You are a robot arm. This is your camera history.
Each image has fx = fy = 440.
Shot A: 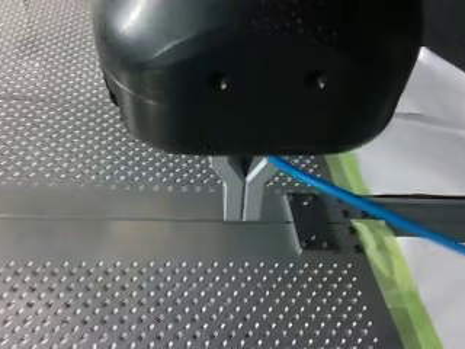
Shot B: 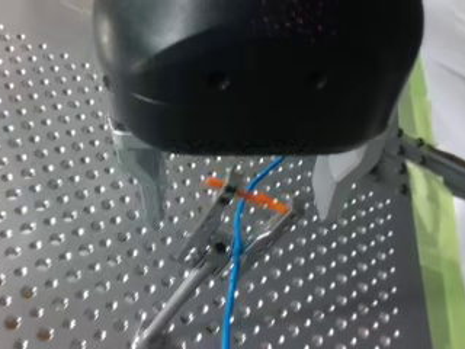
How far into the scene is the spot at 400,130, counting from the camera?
54.0cm

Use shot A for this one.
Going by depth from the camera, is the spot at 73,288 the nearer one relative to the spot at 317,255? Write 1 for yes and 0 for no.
1

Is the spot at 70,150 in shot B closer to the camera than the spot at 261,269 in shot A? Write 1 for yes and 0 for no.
1

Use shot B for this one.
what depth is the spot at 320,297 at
35.1cm

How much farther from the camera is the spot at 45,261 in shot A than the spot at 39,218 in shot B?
21.4cm

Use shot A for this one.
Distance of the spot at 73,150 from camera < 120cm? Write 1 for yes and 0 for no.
1

